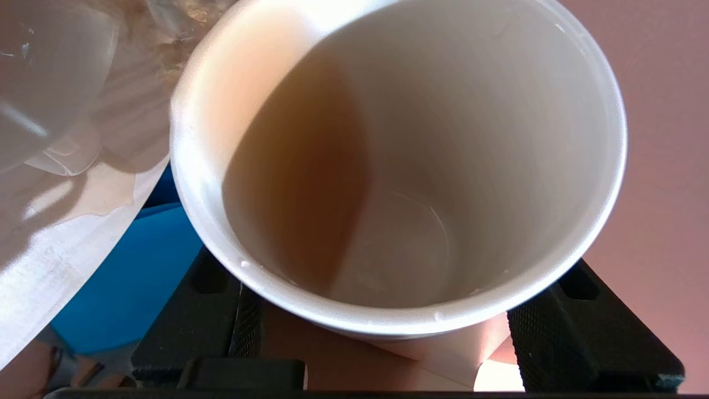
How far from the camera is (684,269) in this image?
36.2 centimetres

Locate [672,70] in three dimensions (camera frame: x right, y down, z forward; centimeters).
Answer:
(22.5, -9.5, 25.2)

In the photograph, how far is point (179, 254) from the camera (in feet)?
1.810

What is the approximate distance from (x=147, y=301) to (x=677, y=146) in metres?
0.693

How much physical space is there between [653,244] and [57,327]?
750 millimetres

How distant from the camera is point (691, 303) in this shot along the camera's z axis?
1.278ft

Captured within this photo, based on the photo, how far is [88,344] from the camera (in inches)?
21.57

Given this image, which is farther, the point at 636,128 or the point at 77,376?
the point at 77,376

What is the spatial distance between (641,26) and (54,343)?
30.12 inches

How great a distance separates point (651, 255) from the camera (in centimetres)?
36.9

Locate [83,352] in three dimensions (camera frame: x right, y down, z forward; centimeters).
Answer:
(-43.0, 23.4, 55.4)

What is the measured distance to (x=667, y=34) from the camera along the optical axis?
239 millimetres

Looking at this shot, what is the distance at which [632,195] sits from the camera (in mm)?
330

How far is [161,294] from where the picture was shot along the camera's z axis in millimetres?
585

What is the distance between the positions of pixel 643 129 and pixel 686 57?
0.060 m

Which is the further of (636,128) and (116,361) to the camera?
(116,361)

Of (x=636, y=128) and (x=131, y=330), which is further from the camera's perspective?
(x=131, y=330)

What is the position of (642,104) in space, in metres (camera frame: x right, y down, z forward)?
(0.222, -0.077, 0.274)

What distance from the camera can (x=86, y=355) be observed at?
0.578 meters

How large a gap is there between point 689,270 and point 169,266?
2.178 feet
